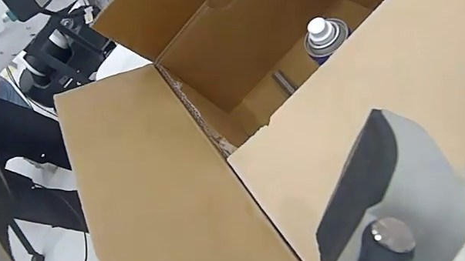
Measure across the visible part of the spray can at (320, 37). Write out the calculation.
Real size ≈ 4.4 cm
Edges: (307, 52), (339, 19)
Size in the image = √((339 - 307)² + (52 - 19)²) = 46 px
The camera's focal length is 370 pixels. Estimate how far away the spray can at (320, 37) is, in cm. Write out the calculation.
Distance = focal length × real size / size in the image = 370 × 4.4 / 46 = 35.4 cm
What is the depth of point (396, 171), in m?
0.080
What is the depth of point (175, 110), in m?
0.366
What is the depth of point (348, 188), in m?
0.093
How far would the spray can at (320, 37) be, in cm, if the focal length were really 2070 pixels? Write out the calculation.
Distance = focal length × real size / size in the image = 2070 × 4.4 / 46 = 198.0 cm
